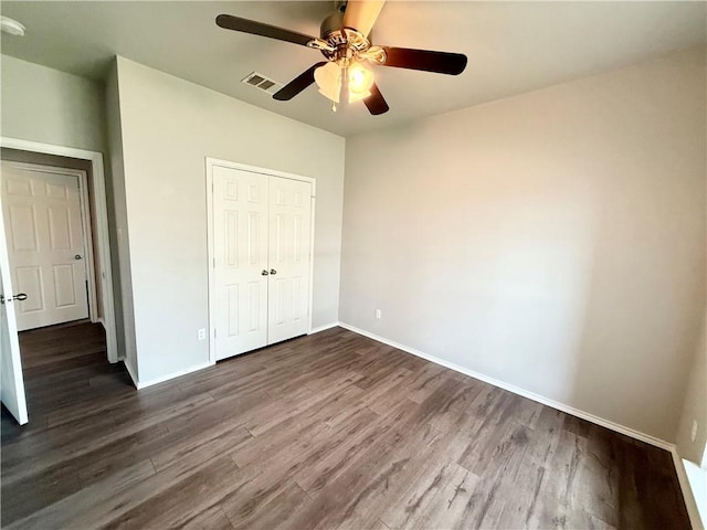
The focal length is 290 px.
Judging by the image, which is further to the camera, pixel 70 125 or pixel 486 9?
pixel 70 125

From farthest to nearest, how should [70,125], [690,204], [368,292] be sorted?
[368,292], [70,125], [690,204]

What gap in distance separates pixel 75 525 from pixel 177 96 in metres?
2.89

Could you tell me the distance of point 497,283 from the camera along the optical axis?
8.93 feet

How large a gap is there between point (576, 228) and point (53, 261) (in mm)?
5873

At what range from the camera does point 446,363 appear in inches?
123

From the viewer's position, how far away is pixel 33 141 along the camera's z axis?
2.28m

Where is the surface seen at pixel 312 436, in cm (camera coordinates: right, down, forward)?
(-29, 122, 203)

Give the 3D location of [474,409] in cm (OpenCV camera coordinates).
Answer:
(103, 123, 243)

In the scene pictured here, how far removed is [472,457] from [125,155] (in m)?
3.35

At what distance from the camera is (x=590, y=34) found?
67.1 inches

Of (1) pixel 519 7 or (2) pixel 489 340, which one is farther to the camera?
(2) pixel 489 340

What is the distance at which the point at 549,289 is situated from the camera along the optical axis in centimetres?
243

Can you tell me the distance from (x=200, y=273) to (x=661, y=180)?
372 cm

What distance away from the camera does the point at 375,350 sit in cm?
347

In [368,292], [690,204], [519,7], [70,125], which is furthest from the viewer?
[368,292]

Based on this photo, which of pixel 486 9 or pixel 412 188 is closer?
pixel 486 9

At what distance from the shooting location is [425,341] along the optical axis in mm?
3289

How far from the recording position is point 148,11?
1.67m

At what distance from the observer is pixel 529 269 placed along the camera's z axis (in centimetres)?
253

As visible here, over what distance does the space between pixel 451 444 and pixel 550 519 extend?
62cm

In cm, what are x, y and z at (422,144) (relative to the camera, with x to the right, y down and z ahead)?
(76, -133, 313)

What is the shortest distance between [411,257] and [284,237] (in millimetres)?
1525
